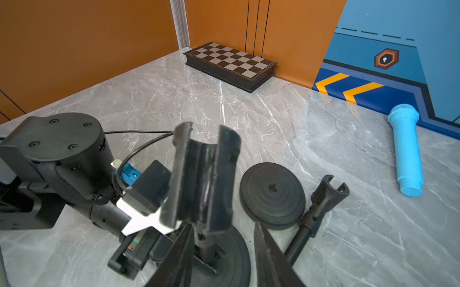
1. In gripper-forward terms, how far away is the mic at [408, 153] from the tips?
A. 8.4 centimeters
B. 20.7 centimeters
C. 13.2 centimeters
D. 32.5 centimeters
B.
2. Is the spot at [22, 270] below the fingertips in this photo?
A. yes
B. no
A.
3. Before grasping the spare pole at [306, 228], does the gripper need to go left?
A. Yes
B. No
B.
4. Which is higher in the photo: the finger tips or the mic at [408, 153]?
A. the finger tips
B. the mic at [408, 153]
B.
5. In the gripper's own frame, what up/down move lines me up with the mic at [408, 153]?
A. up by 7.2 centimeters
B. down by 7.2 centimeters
B.
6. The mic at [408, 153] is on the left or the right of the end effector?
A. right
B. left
A.
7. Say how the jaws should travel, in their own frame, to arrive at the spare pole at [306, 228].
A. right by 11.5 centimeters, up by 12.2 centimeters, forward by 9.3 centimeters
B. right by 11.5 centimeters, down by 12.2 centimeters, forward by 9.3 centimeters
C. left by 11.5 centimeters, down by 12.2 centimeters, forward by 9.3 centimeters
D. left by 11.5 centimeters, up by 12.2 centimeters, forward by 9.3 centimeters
B.
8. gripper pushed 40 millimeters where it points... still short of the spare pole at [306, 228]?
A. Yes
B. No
A.
